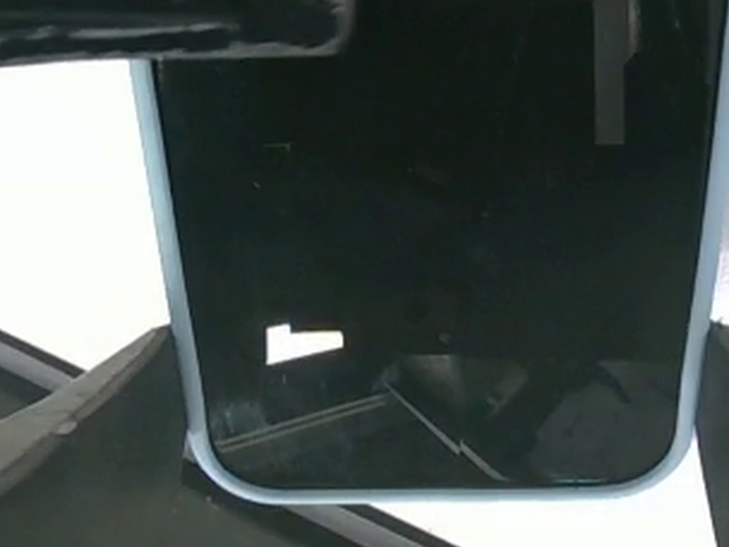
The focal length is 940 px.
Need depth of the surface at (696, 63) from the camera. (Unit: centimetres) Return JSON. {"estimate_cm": 11.5}
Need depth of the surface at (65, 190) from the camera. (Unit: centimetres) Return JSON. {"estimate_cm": 27.5}
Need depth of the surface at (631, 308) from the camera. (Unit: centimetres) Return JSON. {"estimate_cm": 13.2}
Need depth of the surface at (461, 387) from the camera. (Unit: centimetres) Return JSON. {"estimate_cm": 14.1}
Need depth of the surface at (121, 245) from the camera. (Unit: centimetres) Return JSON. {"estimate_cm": 27.5}
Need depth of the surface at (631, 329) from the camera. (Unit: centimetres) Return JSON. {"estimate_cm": 13.4}
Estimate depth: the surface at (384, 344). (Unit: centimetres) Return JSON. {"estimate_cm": 13.8}
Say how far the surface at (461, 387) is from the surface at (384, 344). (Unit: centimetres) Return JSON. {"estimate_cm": 1.4}
